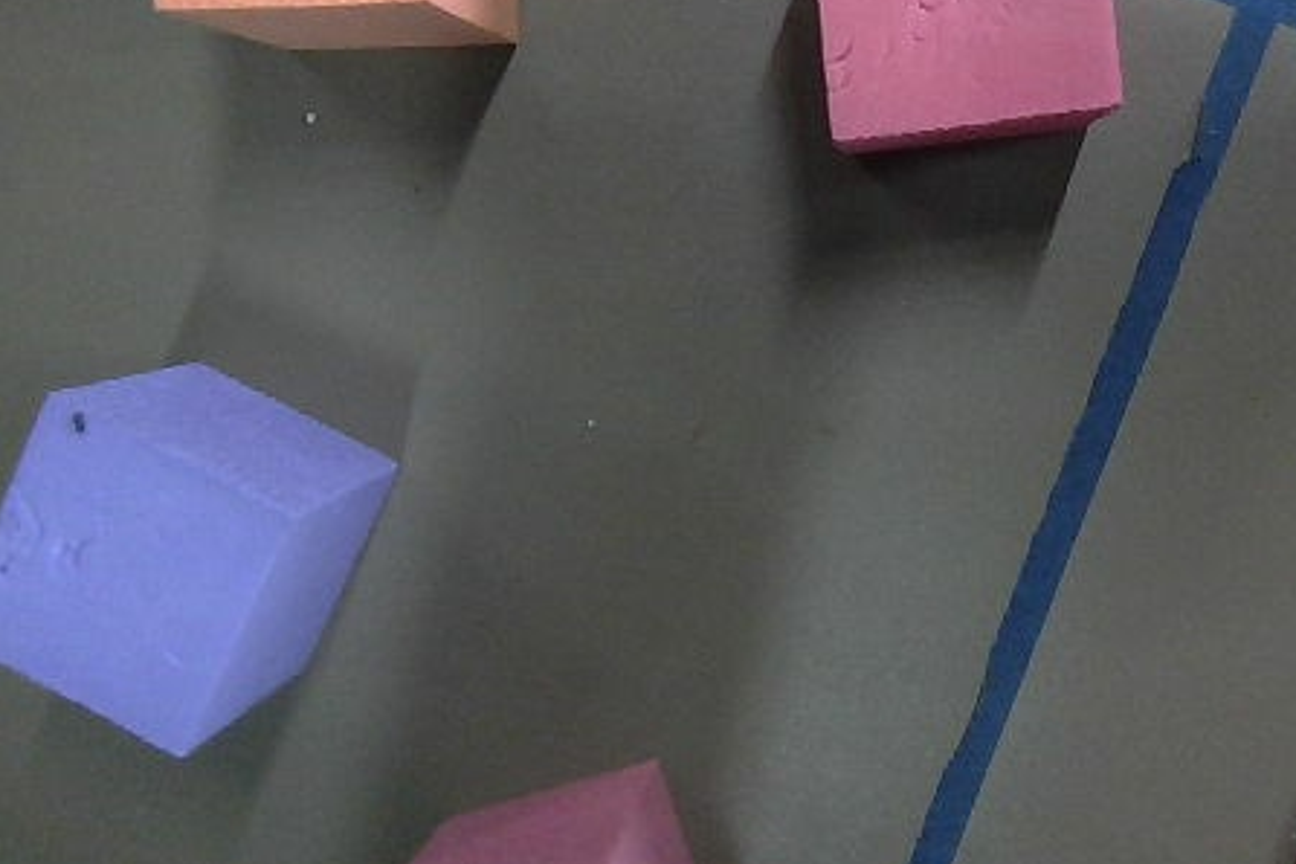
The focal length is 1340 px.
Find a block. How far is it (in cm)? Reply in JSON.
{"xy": [172, 549], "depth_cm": 28.7}
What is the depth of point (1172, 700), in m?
0.330
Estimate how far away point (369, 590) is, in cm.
34.5
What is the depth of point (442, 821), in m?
0.345
